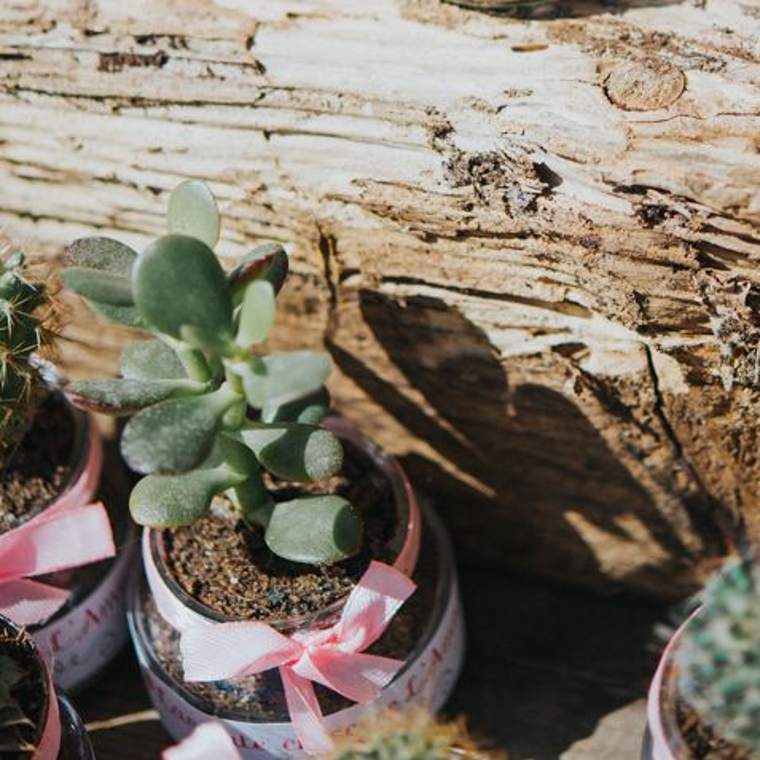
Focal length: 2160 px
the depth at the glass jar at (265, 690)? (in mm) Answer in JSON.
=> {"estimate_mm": 473}
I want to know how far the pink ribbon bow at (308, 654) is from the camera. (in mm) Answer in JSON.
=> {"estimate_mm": 458}
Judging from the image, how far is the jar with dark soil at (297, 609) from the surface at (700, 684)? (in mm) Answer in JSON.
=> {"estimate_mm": 106}
